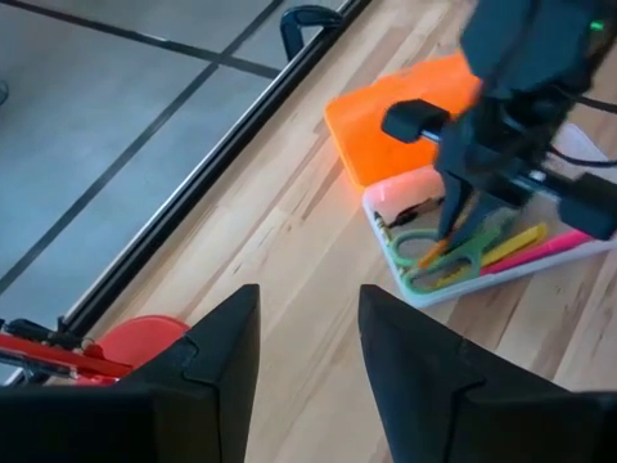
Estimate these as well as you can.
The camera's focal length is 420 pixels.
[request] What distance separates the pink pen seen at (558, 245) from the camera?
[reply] 0.365 m
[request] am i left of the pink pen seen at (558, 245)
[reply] yep
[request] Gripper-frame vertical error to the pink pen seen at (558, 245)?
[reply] 0.078 m down
